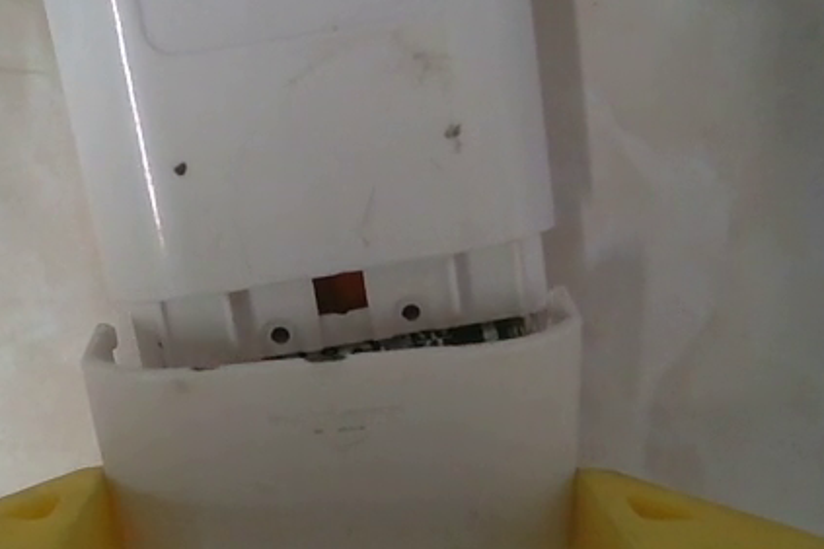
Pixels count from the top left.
Please estimate how far the remote located at (320,39) lies ahead of the gripper tips along its pointing axis. [cm]
Approx. 1.2 centimetres
Teleop check: in the wrist view, should I jog up or down to line up with the remote located at (320,39), and how far in cm?
Up: 5.5 centimetres
